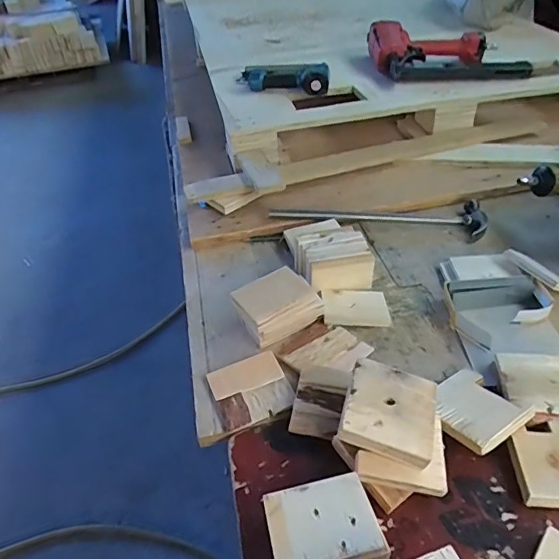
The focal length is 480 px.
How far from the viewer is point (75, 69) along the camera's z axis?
2452 mm

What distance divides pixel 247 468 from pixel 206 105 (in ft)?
3.07

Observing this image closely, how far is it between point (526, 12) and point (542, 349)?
4.547 ft

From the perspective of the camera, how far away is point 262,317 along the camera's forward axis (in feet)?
1.94

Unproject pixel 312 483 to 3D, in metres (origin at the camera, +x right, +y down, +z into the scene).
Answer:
(0.031, 0.188, 0.449)

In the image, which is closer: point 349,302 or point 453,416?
point 453,416

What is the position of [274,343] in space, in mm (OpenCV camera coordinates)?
(-6, 85, 640)

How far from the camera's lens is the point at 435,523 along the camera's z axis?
45.6 centimetres

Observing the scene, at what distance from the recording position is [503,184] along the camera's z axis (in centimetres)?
86.4

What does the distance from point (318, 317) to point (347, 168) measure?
362mm

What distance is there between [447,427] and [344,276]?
0.821 feet

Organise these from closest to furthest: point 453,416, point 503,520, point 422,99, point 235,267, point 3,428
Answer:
1. point 503,520
2. point 453,416
3. point 235,267
4. point 422,99
5. point 3,428

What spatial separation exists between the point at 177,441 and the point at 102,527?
0.767 feet

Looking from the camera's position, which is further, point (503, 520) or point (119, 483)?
point (119, 483)

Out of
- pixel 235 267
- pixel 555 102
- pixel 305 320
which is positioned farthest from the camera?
pixel 555 102

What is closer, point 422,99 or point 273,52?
point 422,99

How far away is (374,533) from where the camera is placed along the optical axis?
413 mm

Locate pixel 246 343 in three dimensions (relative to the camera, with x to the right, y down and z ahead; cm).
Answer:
(-4.4, 8.5, 64.9)

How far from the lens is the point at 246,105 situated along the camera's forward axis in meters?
1.03

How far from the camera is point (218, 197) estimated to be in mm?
826

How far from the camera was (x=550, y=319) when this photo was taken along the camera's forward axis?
0.63m

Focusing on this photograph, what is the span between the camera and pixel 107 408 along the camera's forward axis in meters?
1.30

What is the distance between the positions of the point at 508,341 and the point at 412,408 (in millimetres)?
192
